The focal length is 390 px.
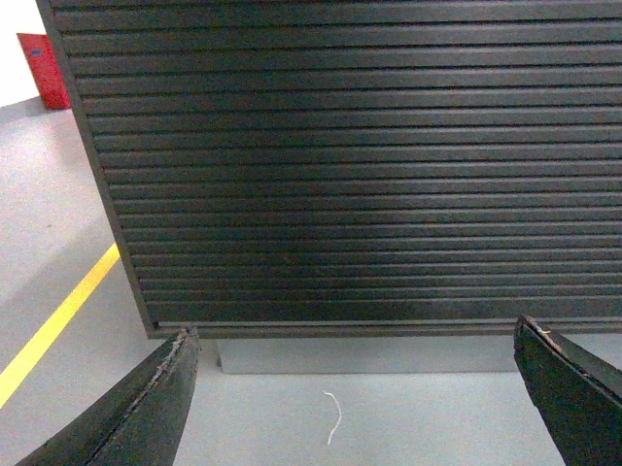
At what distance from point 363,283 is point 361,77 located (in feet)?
0.96

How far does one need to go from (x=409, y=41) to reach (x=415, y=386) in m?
0.60

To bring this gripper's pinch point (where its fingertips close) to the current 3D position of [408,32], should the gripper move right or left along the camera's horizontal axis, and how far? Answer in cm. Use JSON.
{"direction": "right", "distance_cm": 8.8}

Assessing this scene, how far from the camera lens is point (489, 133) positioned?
48.0cm

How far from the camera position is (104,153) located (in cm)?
50.2

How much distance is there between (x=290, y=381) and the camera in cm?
76.3

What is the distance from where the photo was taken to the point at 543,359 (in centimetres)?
8.6

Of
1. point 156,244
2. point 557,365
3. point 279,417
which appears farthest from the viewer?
point 279,417

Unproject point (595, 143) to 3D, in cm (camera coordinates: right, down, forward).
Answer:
(34.8, -12.4, 48.8)

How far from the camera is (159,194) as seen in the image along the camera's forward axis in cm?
53.2

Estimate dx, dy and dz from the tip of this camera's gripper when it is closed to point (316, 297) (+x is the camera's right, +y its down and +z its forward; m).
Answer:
(-0.015, 0.066, 0.507)

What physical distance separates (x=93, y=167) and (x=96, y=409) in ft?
1.73

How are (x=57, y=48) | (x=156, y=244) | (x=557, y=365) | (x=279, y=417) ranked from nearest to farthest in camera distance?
(x=557, y=365) → (x=57, y=48) → (x=156, y=244) → (x=279, y=417)

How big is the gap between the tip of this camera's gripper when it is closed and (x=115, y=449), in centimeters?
5.7

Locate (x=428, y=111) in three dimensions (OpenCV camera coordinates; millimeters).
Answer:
(129, -156, 466)

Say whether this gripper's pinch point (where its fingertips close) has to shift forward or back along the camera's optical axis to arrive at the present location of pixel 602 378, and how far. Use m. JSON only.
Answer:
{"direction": "back", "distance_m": 0.027}

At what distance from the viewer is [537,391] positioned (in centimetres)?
9.0

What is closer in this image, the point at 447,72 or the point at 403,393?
the point at 447,72

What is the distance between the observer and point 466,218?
21.14 inches

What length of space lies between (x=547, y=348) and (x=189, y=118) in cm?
48.1

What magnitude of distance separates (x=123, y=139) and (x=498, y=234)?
0.52 meters

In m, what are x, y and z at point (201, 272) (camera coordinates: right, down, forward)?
(-0.181, 0.048, 0.592)

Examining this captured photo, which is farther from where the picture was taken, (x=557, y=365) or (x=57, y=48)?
(x=57, y=48)

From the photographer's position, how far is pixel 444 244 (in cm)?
55.9

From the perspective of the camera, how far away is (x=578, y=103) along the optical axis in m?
0.46

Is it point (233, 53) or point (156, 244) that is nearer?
point (233, 53)

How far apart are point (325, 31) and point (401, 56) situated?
0.295 feet
